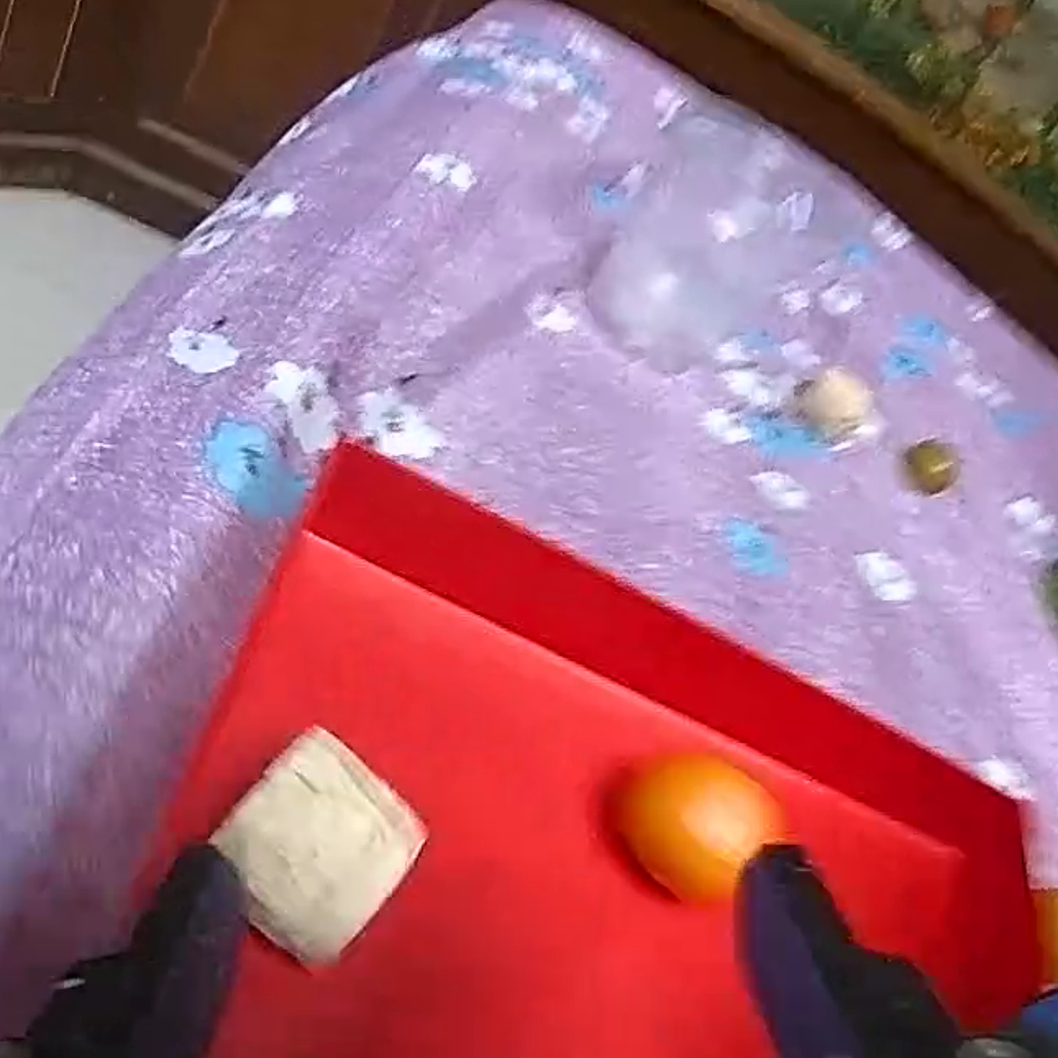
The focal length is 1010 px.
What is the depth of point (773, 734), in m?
0.272
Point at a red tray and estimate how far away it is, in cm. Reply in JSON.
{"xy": [630, 627], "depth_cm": 25.2}
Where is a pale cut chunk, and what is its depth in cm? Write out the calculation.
Pixel: (327, 865)
Edges: (246, 792), (383, 907)
Size in pixels = √((383 - 246)² + (907 - 792)²) = 179 px
True size ≈ 3.1 cm
Depth = focal length · true size / size in pixels = 1010 · 3.1 / 179 = 17.5 cm
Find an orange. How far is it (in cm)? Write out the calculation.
Pixel: (696, 827)
Edges: (642, 873), (739, 767)
Size in pixels = √((739 - 642)² + (873 - 767)²) = 144 px
True size ≈ 3.3 cm
Depth = focal length · true size / size in pixels = 1010 · 3.3 / 144 = 23.1 cm
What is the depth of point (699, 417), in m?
0.372
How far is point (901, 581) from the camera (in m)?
0.380
